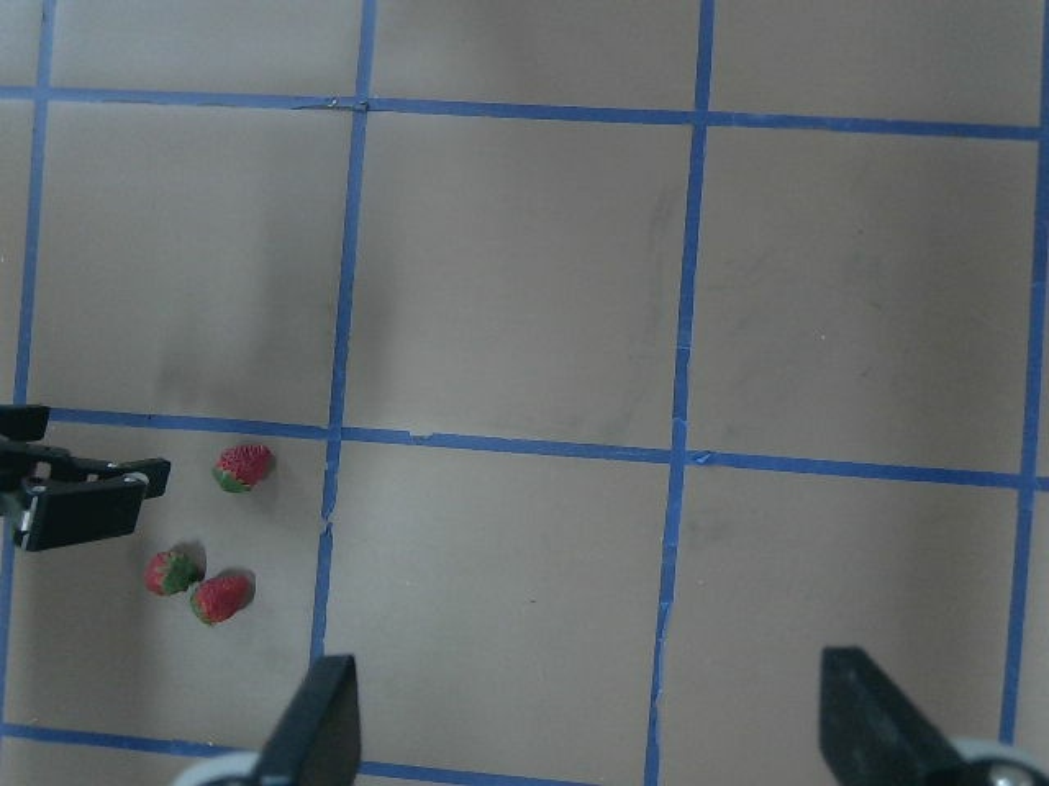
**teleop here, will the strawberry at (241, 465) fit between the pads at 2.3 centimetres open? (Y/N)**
N.

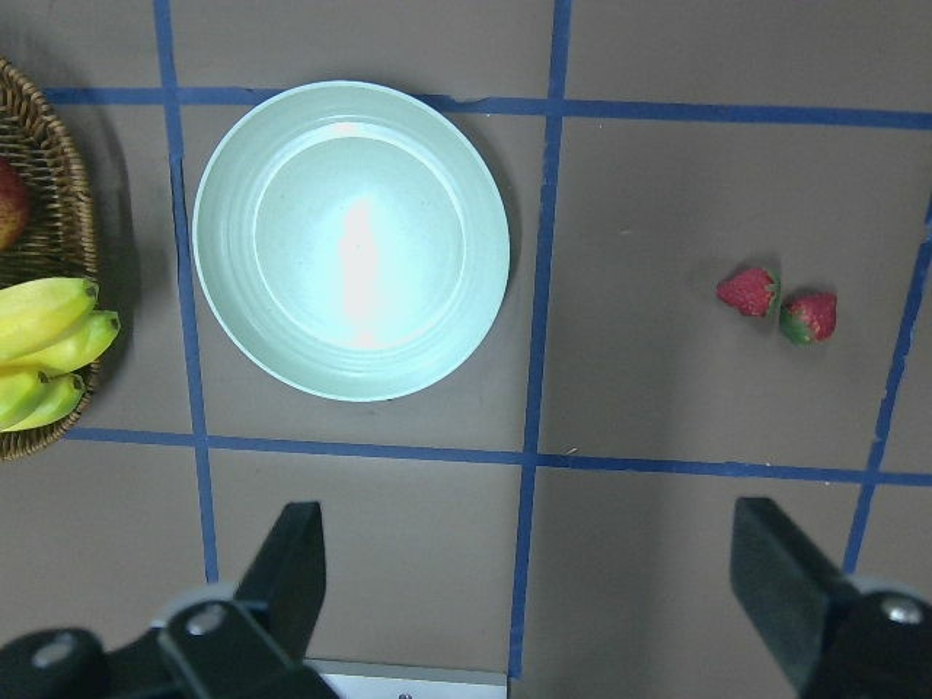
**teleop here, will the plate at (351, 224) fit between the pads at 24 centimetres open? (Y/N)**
Y.

